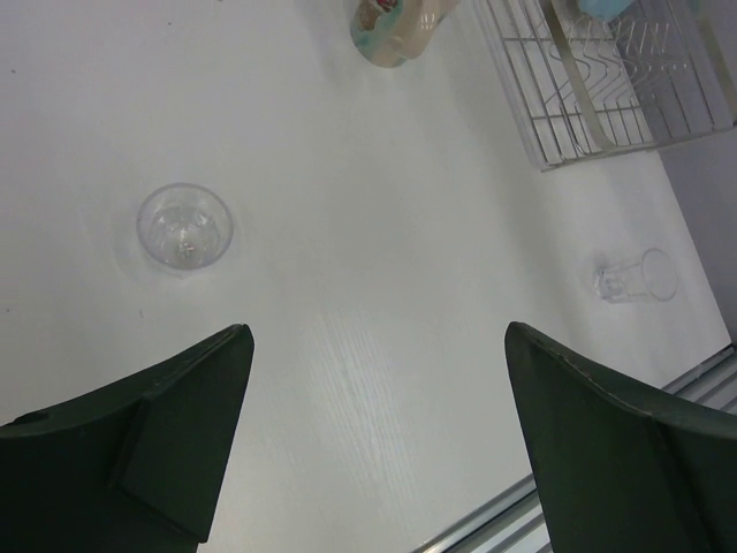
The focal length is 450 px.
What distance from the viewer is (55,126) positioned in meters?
0.357

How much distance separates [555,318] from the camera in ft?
1.739

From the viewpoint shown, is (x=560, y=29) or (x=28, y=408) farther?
(x=560, y=29)

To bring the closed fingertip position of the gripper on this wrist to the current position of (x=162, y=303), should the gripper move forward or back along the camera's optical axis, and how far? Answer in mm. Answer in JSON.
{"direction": "forward", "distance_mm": 213}

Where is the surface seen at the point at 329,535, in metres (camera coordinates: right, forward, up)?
(-0.038, 0.378, -0.218)

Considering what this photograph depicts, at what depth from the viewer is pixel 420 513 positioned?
1.361ft

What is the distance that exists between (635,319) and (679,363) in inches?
3.90

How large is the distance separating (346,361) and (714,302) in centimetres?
59.6

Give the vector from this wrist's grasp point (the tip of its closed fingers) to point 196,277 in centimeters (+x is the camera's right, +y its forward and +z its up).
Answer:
(-15.1, 22.8, 1.9)

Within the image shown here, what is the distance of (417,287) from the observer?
0.461 metres

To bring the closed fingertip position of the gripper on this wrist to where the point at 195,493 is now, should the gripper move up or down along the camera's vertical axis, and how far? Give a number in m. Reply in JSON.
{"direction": "down", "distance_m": 0.032}

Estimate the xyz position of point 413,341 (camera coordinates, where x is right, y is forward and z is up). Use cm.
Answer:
(3.9, 44.8, -6.4)

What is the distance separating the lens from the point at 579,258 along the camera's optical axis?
1.859 feet

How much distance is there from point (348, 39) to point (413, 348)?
0.341 m

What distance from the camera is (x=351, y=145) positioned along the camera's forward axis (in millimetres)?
465

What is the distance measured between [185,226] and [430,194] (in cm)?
25.2

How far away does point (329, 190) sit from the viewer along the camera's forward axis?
444 mm

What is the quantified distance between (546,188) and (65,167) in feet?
1.678

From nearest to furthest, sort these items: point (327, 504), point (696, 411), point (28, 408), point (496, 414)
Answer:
point (696, 411)
point (28, 408)
point (327, 504)
point (496, 414)

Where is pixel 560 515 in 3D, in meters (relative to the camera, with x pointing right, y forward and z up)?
(0.044, 0.105, -0.056)

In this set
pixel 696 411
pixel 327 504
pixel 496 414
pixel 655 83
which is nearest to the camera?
pixel 696 411

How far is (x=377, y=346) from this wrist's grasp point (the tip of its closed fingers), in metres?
0.285

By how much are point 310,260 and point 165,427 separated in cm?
33.4

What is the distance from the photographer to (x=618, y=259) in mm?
598

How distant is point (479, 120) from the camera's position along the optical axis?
54.5cm

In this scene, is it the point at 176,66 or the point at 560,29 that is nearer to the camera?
the point at 176,66

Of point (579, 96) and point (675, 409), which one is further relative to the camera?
point (579, 96)
